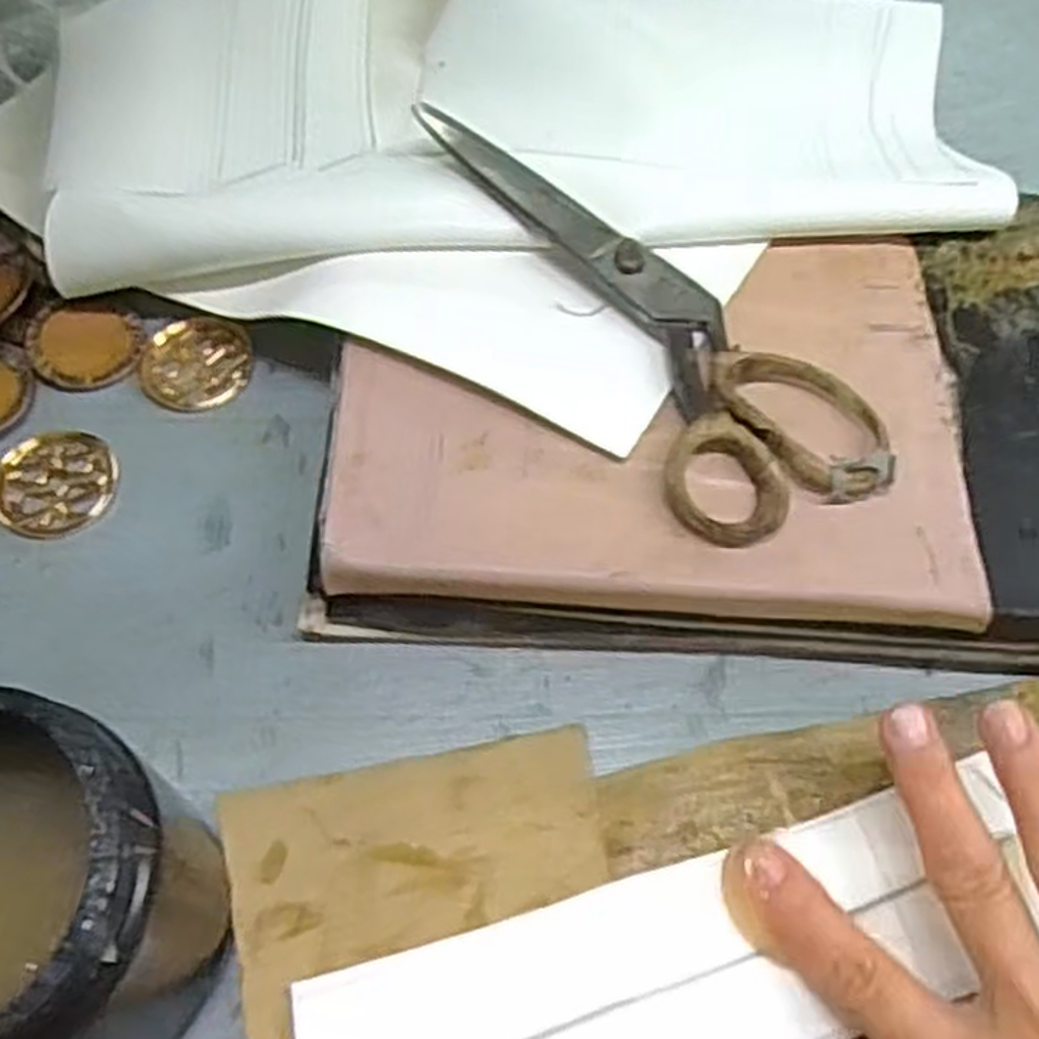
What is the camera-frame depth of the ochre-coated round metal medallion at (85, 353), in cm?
42.6
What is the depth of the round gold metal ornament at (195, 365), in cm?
42.7
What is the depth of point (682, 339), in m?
0.38
